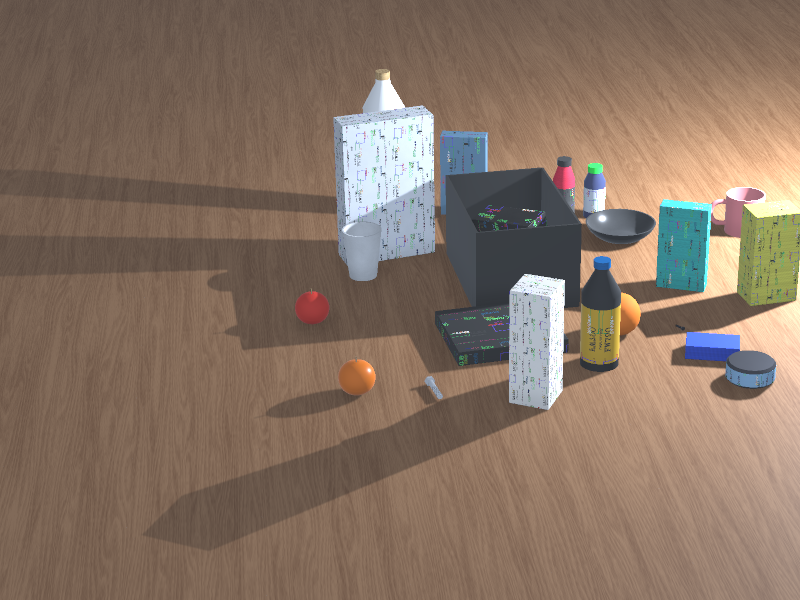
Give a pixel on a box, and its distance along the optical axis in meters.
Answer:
(683, 245), 3.271 meters

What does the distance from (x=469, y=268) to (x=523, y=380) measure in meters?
0.419

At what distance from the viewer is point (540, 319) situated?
2826mm

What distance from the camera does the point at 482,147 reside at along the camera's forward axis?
3.597m

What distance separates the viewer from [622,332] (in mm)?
3112

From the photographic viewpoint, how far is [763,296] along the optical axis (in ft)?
10.616

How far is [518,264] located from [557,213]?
0.661ft

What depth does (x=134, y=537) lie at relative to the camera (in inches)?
101.08

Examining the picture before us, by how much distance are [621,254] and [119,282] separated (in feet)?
3.306

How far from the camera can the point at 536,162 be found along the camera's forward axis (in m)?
3.948

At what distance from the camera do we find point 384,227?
11.274 ft

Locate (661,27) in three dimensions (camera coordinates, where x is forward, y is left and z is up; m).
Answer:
(4.901, -0.747, 0.779)

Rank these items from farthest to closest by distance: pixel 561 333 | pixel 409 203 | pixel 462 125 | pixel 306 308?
pixel 462 125, pixel 409 203, pixel 306 308, pixel 561 333

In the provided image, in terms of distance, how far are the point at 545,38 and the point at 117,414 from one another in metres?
2.309

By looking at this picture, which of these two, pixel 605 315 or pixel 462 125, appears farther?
pixel 462 125

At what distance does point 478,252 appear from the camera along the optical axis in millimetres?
3170

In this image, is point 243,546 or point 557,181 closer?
point 243,546

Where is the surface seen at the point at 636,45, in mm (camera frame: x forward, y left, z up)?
(4750, -655, 705)
